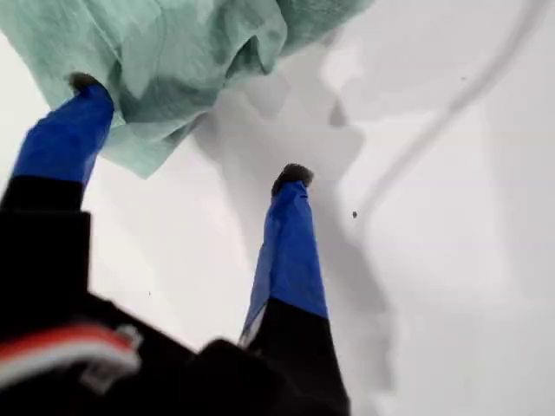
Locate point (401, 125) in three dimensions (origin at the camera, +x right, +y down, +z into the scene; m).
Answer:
(0.052, -0.035, 0.176)

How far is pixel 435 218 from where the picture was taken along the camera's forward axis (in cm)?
19.2

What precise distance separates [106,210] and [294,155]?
0.122m

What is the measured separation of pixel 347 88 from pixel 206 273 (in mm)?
132

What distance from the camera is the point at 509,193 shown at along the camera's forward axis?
0.179m

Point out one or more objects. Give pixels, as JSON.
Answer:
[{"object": "tshirt", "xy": [174, 44]}]

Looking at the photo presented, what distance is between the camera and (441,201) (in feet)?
0.617

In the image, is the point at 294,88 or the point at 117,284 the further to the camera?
the point at 117,284

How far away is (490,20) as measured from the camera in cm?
15.5

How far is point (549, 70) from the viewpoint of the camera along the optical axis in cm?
15.6

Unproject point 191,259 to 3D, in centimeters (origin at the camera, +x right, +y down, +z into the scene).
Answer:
(-4.8, 2.9, 24.7)

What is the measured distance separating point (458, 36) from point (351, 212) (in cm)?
8.4

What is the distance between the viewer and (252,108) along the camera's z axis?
19.5 centimetres

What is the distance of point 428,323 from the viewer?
0.718 feet

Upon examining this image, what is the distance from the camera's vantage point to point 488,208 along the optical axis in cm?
18.4
